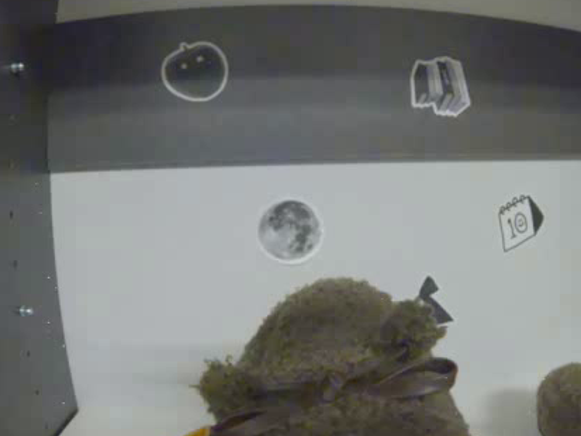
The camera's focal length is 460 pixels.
Of the two, the spot at x=494, y=422 and the spot at x=373, y=42, which is closest to the camera?
The spot at x=494, y=422
Distance between the spot at x=320, y=203 and the spot at x=149, y=317 please
Use cm.
Around 15.9 cm
How far from the spot at x=109, y=255 is the spot at x=373, y=42? Use cm.
Around 27.5 cm
Give the 3D distance separating the spot at x=90, y=262 and the spot at x=99, y=402. Use cm.
Around 13.6 cm
What's the camera depth reading for the spot at x=90, y=262? Use cm.
Around 30.5 cm
From this vantage point, how far off is the spot at x=99, y=402? Use cm.
Around 31.3 cm
If I'm looking through this camera, how far away is the spot at x=109, y=255? Use cm.
Around 30.8 cm
